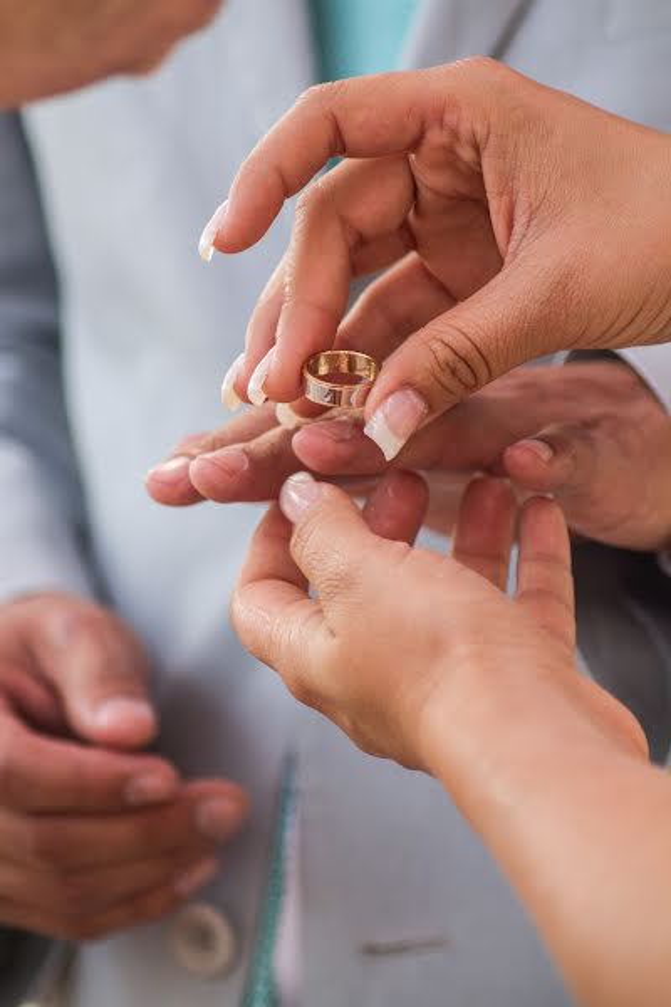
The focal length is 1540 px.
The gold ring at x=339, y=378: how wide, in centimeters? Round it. About 2 cm.
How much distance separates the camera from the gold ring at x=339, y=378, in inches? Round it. About 18 in.
